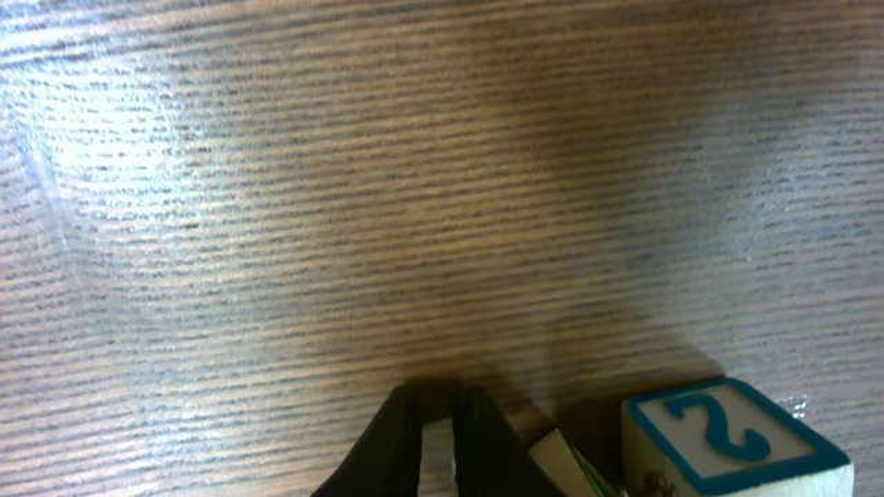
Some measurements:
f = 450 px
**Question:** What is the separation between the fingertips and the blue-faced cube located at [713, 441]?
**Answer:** 5.5 cm.

